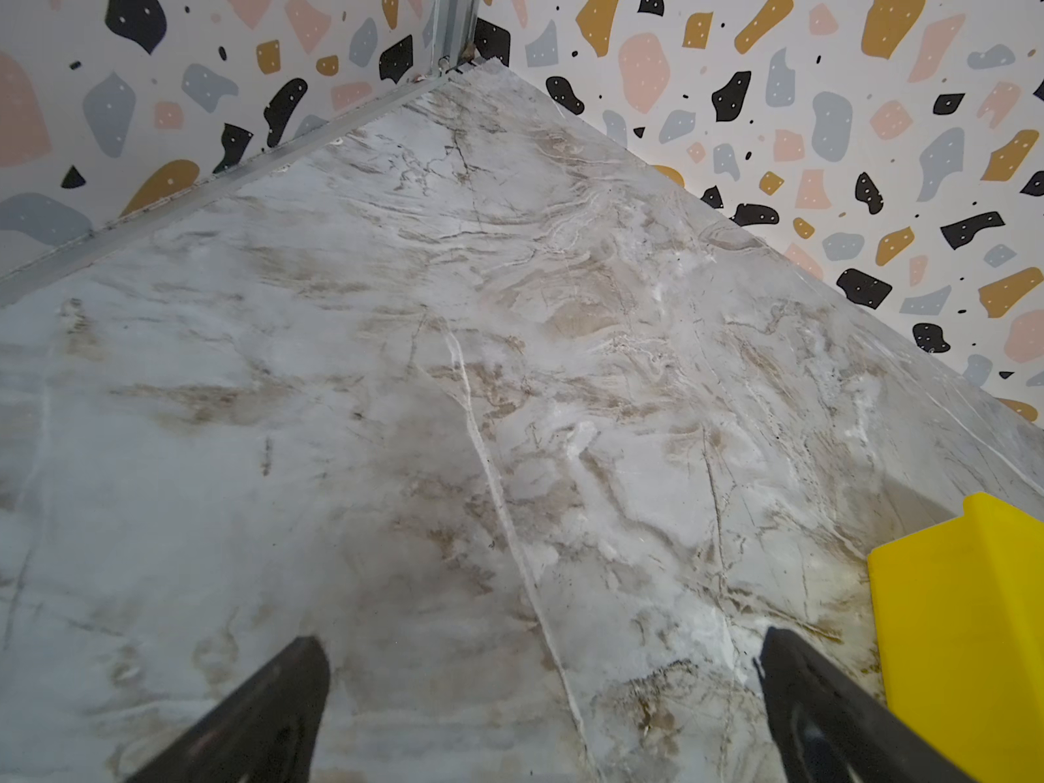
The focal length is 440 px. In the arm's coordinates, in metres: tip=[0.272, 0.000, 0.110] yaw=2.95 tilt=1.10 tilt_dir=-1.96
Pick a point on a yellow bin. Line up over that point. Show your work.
Yellow bin: pixel (1031, 645)
Where the gripper would land: (451, 697)
Error right in the picture ≈ 0.241 m
Error up in the picture ≈ 0.015 m
Picture right, in the arm's axes = (cos(yaw), sin(yaw)) = (cos(2.95), sin(2.95)) = (-0.982, 0.190)
Picture up, in the arm's axes = (-sin(yaw), cos(yaw)) = (-0.190, -0.982)
Move = error right × picture right + error up × picture up = 0.241 × (-0.982, 0.190) + 0.015 × (-0.190, -0.982) = (-0.240, 0.031) m
Target = tip + move = (0.272, 0.000) + (-0.240, 0.031) = (0.032, 0.031) m
Distance to move = √((-0.240)² + 0.031²) = 0.242 m
Lined up to begin with (within 0.02 m)? 0.242 ≥ 0.02, so no
